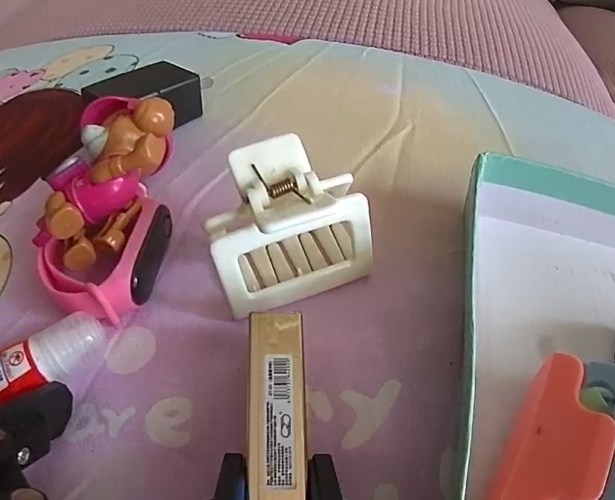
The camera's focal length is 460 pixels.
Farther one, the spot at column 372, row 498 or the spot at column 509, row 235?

The spot at column 509, row 235, by depth.

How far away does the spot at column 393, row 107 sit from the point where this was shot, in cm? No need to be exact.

Close to 24 cm.

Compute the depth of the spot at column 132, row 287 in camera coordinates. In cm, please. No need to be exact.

Depth: 14 cm.

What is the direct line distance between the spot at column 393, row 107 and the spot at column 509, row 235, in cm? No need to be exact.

It's about 10 cm.

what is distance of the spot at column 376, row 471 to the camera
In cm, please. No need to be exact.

Roughly 12 cm from the viewpoint.

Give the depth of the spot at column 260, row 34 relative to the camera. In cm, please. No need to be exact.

33 cm from the camera.

